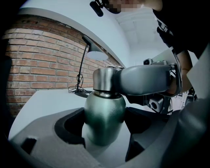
Can you measure the green metal bottle at (105, 115) to pixel (84, 61)?
a) 334 mm
b) 171 mm
c) 1275 mm
d) 652 mm
Answer: d
Looking at this photo, is pixel (116, 115) or pixel (128, 53) farther from where the picture was taken?
a) pixel (128, 53)
b) pixel (116, 115)
Answer: a
For this image, determine the depth of the green metal bottle at (105, 115).
a) 33 mm
b) 70 mm
Answer: b
Please report the distance between the lens and pixel (92, 119).
a) 73 mm
b) 38 mm
Answer: a
Out of pixel (82, 57) and pixel (71, 74), which is closer in?
a) pixel (82, 57)
b) pixel (71, 74)
Answer: a
distance from pixel (82, 57) to pixel (116, 115)?
a) 691 mm
b) 420 mm
c) 1137 mm
d) 255 mm
Answer: b
Hey, which is nearer the camera, pixel (109, 125) or pixel (84, 61)?
a) pixel (84, 61)
b) pixel (109, 125)
Answer: b
